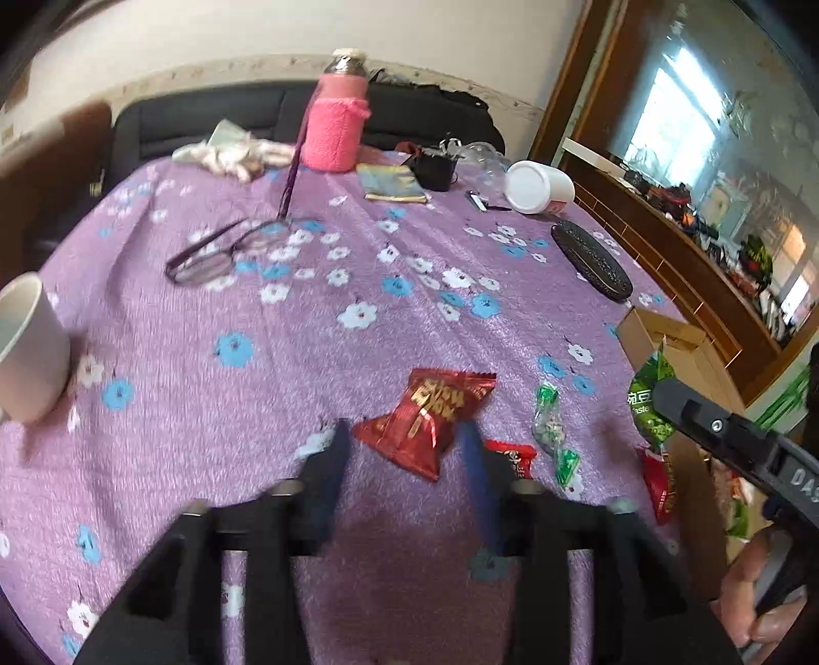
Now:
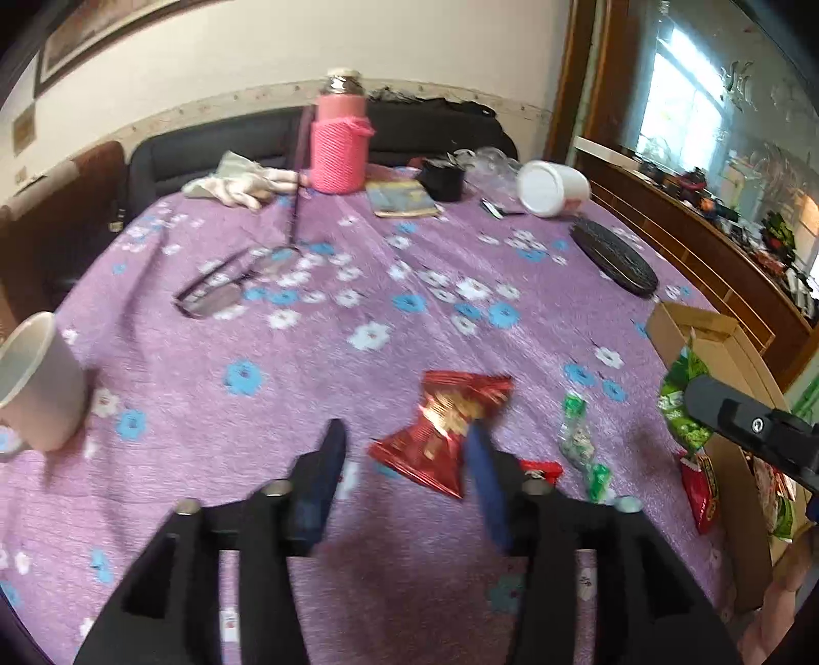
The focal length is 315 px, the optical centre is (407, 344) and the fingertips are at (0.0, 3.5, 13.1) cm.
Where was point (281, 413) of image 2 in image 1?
[272, 386]
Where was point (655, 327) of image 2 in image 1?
[626, 330]
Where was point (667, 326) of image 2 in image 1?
[637, 330]
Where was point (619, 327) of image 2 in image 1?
[593, 327]
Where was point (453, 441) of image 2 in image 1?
[435, 422]
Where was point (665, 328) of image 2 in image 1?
[636, 333]
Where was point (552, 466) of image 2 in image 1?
[526, 449]
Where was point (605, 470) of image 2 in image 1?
[574, 456]
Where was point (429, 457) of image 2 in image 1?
[412, 436]
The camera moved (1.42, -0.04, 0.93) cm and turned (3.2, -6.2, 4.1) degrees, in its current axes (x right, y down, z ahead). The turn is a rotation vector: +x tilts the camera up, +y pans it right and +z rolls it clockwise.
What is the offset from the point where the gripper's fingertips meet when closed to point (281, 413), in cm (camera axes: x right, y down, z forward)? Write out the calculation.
Match in image 1: (272, 386)
Lens distortion: small
Without the rotation = (272, 386) rotated by (-3.2, 6.2, -4.1) degrees = (313, 410)
Parallax in x = 313 - 281 = 32 px
Pixels from centre = 313 - 407 = -94 px
Depth = (focal length · move right - pixels from centre · move ahead) / parallax = (315 · 1.42 - (-94) · 0.93) / 32 = (447.3 - (-87.42)) / 32 = 534.72 / 32 = 16.7 cm
Right of the camera ≈ -7.2 cm
Down from the camera ≈ 4.0 cm
From the fingertips = (right, down, depth) - fingertips = (-7.2, 4.0, 16.7) - (0.0, 3.5, 13.1) = (-7.2, 0.5, 3.6) cm
If I closed now, would that point be between the fingertips? no
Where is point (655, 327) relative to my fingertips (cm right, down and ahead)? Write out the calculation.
Match in image 1: (626, 330)
Lens distortion: too large to triangulate
Depth by eye ≈ 23.5 cm
Right of the camera ≈ 24.1 cm
Down from the camera ≈ -1.6 cm
From the fingertips = (right, down, depth) - fingertips = (24.1, -1.6, 23.5) - (0.0, 3.5, 13.1) = (24.1, -5.1, 10.4) cm
If I closed now, would that point be between the fingertips? no
